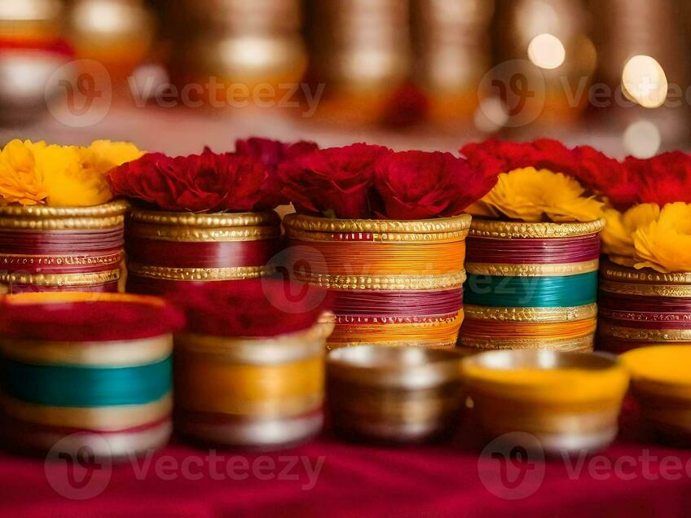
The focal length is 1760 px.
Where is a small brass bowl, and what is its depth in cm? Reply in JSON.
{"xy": [547, 396], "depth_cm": 66.1}
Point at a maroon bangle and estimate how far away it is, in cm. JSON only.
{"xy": [40, 240], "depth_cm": 74.1}
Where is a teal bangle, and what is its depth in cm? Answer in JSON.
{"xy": [85, 383], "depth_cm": 63.4}
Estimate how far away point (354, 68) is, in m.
0.960
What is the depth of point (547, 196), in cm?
81.4
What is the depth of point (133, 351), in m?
0.637
